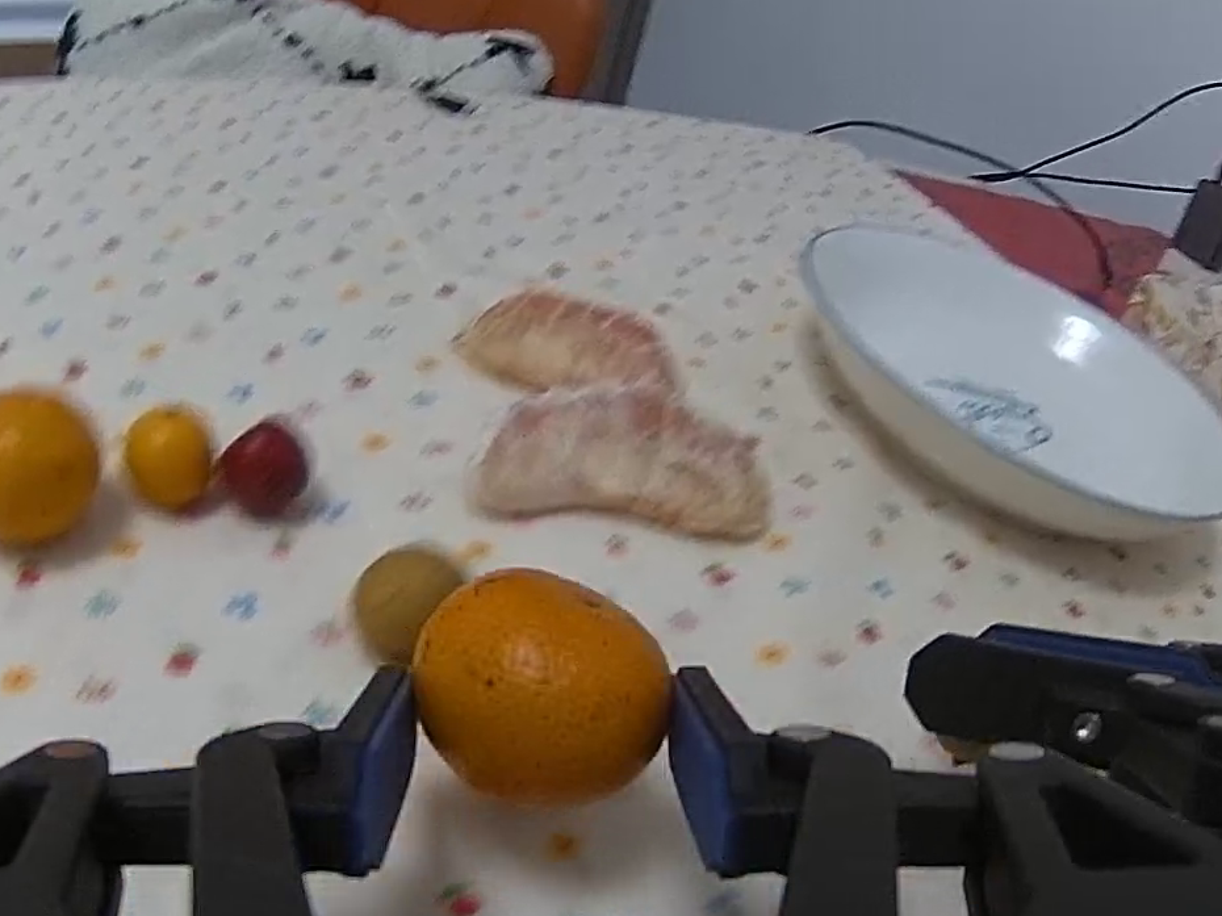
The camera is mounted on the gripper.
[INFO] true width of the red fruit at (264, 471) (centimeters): 2
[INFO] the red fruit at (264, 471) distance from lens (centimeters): 23
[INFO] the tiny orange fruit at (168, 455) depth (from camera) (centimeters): 23
